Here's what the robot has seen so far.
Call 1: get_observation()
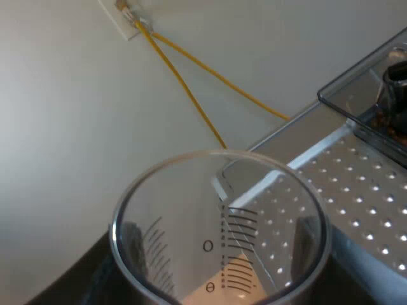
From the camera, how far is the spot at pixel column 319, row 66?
The camera is 1247 mm from the spot at pixel column 319, row 66.
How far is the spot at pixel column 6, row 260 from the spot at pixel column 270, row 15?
My estimate is 1071 mm.
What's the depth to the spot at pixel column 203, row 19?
I'd estimate 1055 mm.
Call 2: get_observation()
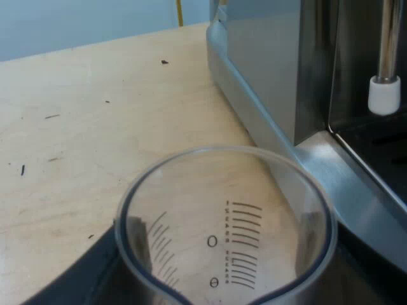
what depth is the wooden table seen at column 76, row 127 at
Close to 328 mm.
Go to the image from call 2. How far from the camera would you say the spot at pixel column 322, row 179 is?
Somewhere near 186 mm.
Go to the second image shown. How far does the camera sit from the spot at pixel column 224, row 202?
Somewhere near 123 mm.
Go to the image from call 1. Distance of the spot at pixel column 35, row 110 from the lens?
1015 mm, roughly.
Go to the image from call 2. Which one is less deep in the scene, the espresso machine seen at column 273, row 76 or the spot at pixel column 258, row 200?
I'd say the spot at pixel column 258, row 200.
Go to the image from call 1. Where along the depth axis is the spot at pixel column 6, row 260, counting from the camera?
Looks like 1179 mm.
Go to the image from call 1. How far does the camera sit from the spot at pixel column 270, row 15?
It's about 1116 mm away.
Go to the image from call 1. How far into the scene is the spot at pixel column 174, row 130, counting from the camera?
Roughly 1174 mm.
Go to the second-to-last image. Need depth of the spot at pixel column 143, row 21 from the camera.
1005 mm, roughly.
